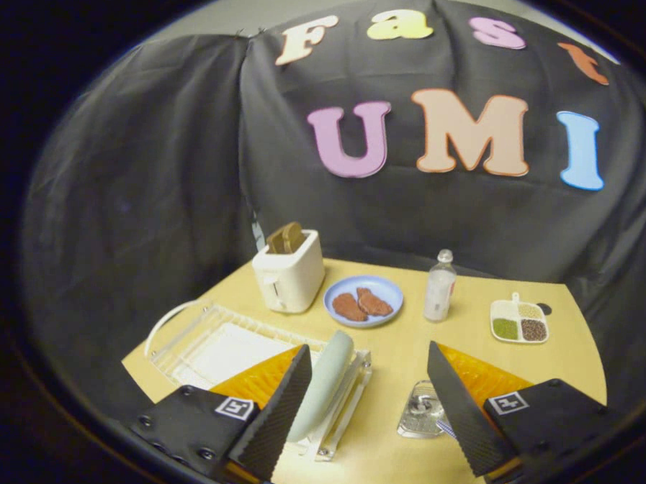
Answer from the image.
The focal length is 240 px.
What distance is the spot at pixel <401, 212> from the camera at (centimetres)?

About 78.0 centimetres

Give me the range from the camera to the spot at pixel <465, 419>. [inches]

About 2.1 inches

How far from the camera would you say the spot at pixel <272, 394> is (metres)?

About 0.082 metres

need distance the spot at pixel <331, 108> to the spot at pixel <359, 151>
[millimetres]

About 227 millimetres

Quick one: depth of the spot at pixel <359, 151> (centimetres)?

About 75.8 centimetres

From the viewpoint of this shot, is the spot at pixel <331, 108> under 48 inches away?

Yep

